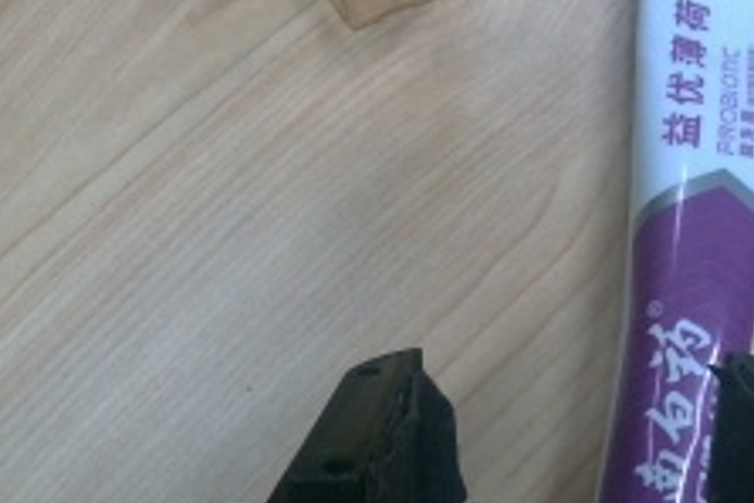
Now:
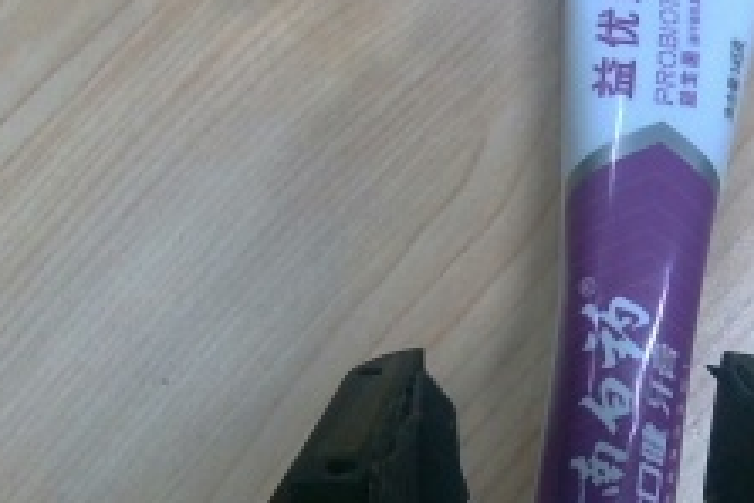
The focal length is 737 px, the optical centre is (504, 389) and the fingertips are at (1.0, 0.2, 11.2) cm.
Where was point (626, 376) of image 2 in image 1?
[688, 390]
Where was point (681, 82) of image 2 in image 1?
[740, 136]
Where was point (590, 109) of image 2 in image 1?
[659, 156]
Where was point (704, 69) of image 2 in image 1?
out of view
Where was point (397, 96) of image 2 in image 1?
[480, 142]
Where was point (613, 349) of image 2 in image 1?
[677, 365]
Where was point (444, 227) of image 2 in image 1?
[518, 259]
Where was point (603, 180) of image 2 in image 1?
[670, 217]
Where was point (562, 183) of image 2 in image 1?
[631, 221]
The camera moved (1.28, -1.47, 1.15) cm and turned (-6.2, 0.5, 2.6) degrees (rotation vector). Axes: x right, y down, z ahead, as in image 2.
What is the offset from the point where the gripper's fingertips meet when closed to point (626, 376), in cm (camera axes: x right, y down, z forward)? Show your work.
Match in image 1: (688, 390)
Lens distortion: small
Without the rotation = (688, 390) rotated by (6.2, -0.5, -2.6) degrees = (680, 302)
Shift in y = 302 − 376 = -74 px
Pixels from centre = 302 − 389 = -87 px
Depth = (focal length × move down − pixels from centre × move ahead) ÷ shift = (737 × (-1.47) − (-87) × 1.15) ÷ (-74) = (-1083.39 − (-100.05)) ÷ (-74) = -983.34 ÷ (-74) = 13.3 cm
Right of the camera = (x − centre x) × depth ÷ focal length = (626 − 504) × 13.3 ÷ 737 = 2.2 cm
Down from the camera = (y − centre y) × depth ÷ focal length = (376 − 389) × 13.3 ÷ 737 = -0.2 cm
From the fingertips = (right, down, depth) − fingertips = (2.2, -0.2, 13.3) − (1.0, 0.2, 11.2) = (1.2, -0.4, 2.1) cm
Between the fingers? no
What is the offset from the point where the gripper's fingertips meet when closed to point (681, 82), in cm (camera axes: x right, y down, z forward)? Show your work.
Match in image 1: (740, 136)
Lens distortion: small
Without the rotation = (740, 136) rotated by (6.2, -0.5, -2.6) degrees = (729, 33)
Shift in y = 33 − 82 = -49 px
Pixels from centre = 33 − 389 = -356 px
Depth = (focal length × move down − pixels from centre × move ahead) ÷ shift = (737 × (-1.47) − (-356) × 1.15) ÷ (-49) = (-1083.39 − (-409.4)) ÷ (-49) = -673.99 ÷ (-49) = 13.8 cm
Right of the camera = (x − centre x) × depth ÷ focal length = (681 − 504) × 13.8 ÷ 737 = 3.3 cm
Down from the camera = (y − centre y) × depth ÷ focal length = (82 − 389) × 13.8 ÷ 737 = -5.7 cm
From the fingertips = (right, down, depth) − fingertips = (3.3, -5.7, 13.8) − (1.0, 0.2, 11.2) = (2.3, -5.9, 2.6) cm
Between the fingers? no
